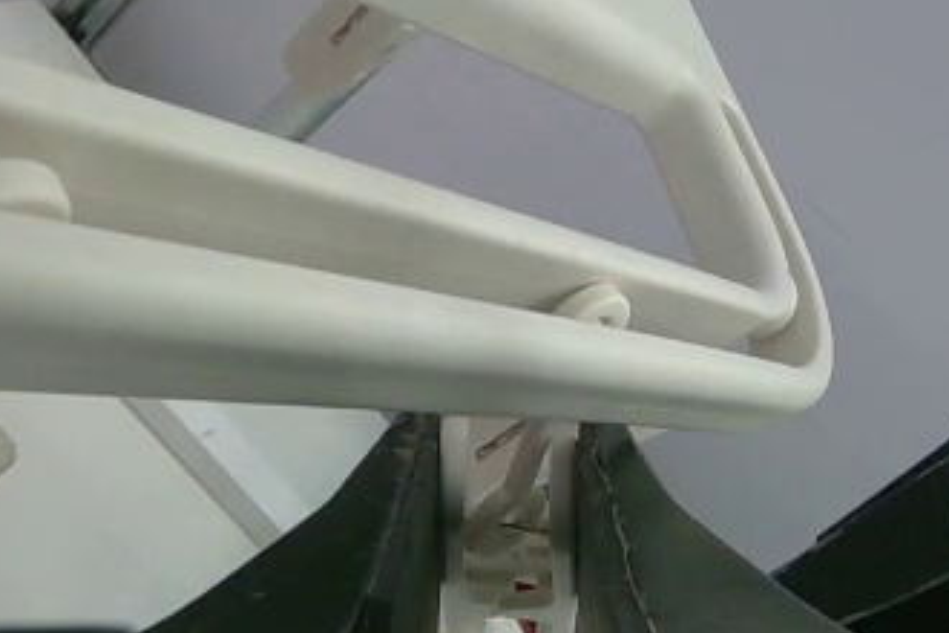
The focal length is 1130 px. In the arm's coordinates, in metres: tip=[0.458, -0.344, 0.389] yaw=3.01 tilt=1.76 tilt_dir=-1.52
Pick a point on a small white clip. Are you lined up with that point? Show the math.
Small white clip: pixel (527, 519)
Spot straight below the gripper: (505, 440)
Offset right in the picture ≈ 0.002 m
Offset up in the picture ≈ -0.015 m
Picture right, in the arm's axes = (cos(yaw), sin(yaw)) = (cos(3.01), sin(3.01)) = (-0.991, 0.131)
Picture up, in the arm's axes = (-sin(yaw), cos(yaw)) = (-0.131, -0.991)
Move = offset right * picture right + offset up * picture up = 0.002 * (-0.991, 0.131) + (-0.015) * (-0.131, -0.991) = (0.000, 0.015) m
Goal = tip + move = (0.458, -0.344) + (0.000, 0.015) = (0.458, -0.329) m
Length of the move = sqrt(0.000^2 + 0.015^2) = 0.015 m
Lined up (within 0.02 m)? 0.015 < 0.02, so yes
